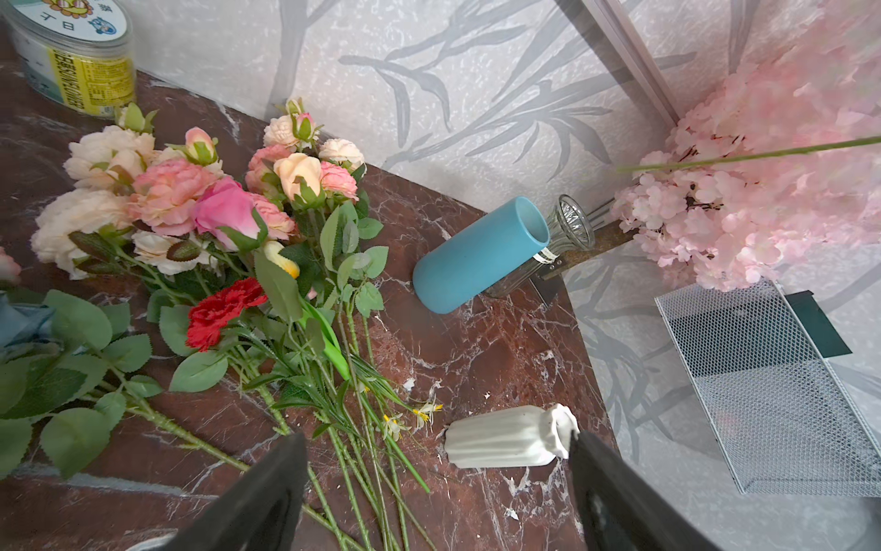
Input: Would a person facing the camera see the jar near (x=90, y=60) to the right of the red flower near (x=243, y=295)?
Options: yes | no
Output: yes
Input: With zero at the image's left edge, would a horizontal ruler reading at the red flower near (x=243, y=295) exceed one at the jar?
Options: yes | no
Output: yes
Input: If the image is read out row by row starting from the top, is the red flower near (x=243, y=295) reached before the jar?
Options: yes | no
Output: no
